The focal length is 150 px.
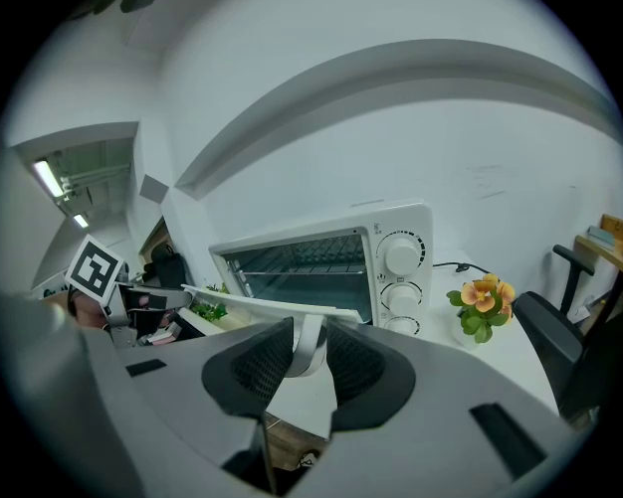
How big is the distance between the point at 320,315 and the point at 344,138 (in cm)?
61.5

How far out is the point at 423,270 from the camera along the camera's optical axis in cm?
14.9

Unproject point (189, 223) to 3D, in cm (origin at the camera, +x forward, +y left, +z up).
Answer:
(92.2, 89.4, 18.9)

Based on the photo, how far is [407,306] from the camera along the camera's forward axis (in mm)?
161

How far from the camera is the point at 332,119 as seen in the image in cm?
47.3

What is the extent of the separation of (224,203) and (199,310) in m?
0.75

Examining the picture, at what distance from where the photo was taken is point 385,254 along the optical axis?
0.15 m

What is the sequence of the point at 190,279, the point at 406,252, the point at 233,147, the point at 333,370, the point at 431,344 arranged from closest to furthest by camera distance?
the point at 431,344 → the point at 333,370 → the point at 406,252 → the point at 233,147 → the point at 190,279

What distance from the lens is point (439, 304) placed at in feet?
0.94

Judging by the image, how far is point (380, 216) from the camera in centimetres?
14.9

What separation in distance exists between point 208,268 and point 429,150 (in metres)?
1.45

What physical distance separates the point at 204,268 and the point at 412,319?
1.26 meters

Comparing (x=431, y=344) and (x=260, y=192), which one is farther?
(x=260, y=192)

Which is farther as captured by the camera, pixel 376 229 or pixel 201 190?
pixel 201 190

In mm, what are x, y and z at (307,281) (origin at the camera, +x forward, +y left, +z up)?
(447, 14, -99)

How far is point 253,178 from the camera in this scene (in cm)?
71.1

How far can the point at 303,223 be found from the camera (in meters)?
0.19

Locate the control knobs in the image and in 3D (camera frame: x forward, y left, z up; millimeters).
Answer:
[404,256], at (142, -97, -8)
